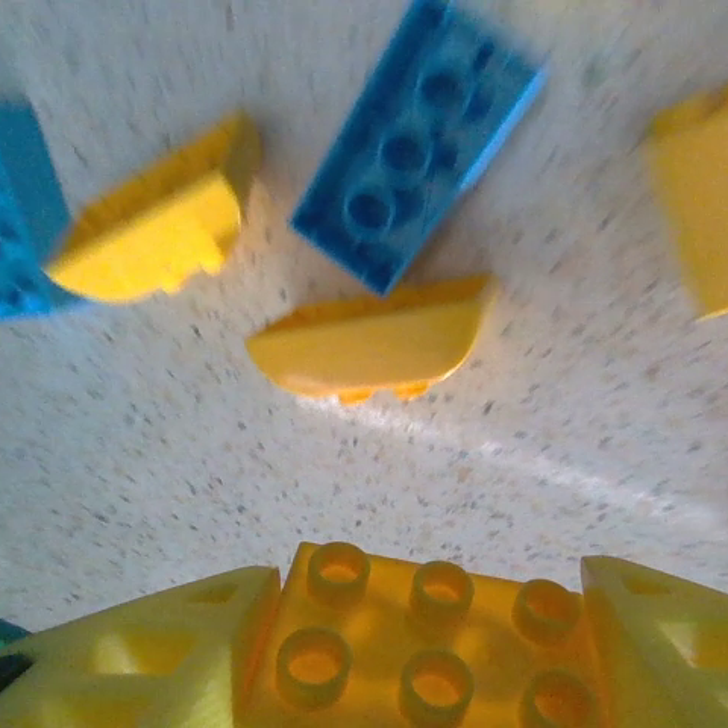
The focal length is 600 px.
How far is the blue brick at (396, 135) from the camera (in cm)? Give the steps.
Real span ≈ 3.3 cm
Edges: (354, 108), (474, 185)
Apparent span = √((474 - 354)² + (185 - 108)²) = 143 px
Depth = focal length × real span / apparent span = 600 × 3.3 / 143 = 13.8 cm
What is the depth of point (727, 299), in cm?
12.2
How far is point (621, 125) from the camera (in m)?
0.143
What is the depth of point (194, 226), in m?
0.148
